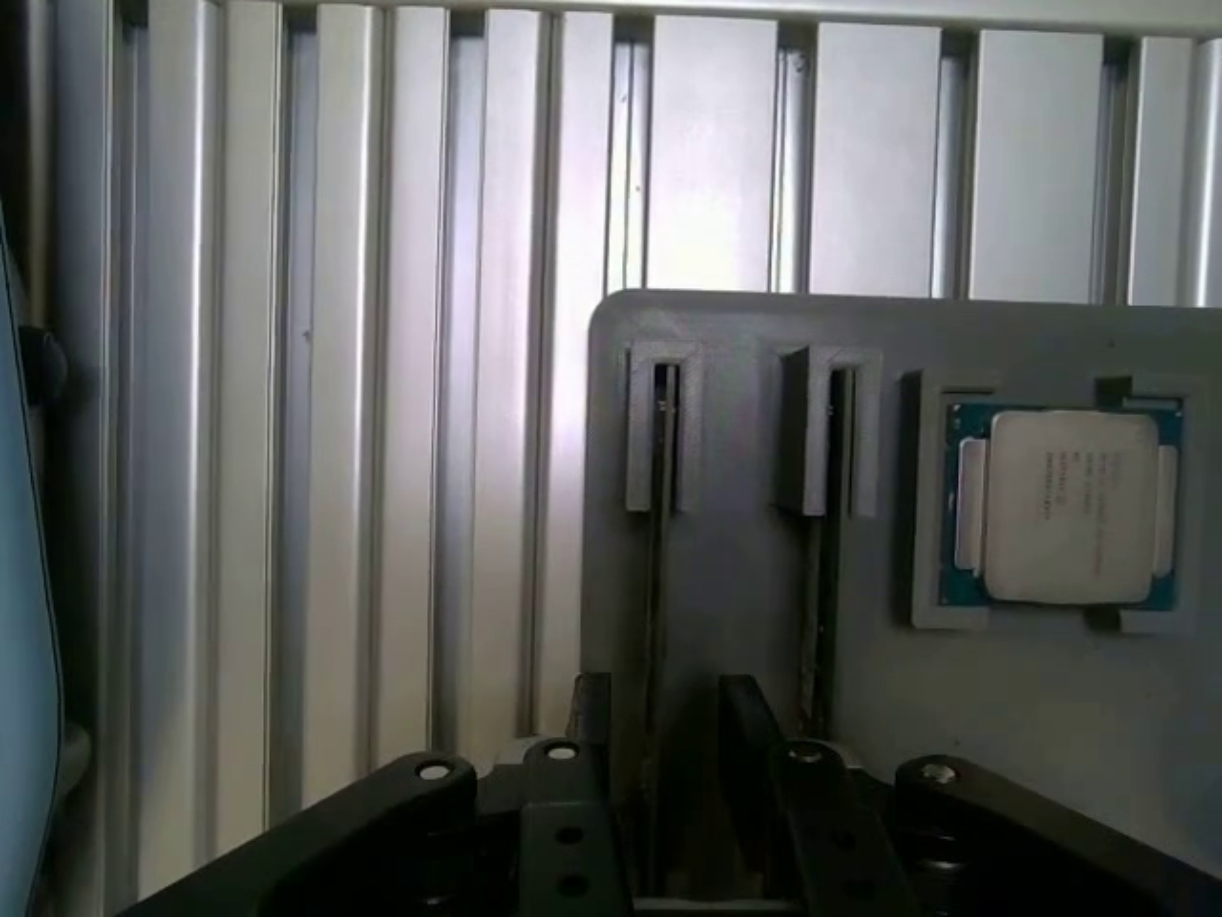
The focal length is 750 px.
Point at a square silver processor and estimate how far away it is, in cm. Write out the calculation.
Position in the image: (1072, 501)
Endpoints: (1071, 411), (1071, 604)
Size in pixels = 604 − 411 = 193 px
Physical size ≈ 4.2 cm
Distance = focal length × physical size ÷ size in pixels = 750 × 4.2 ÷ 193 = 16.3 cm
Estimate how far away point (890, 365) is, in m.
0.175
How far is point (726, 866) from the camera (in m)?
0.178
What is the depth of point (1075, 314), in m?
0.176
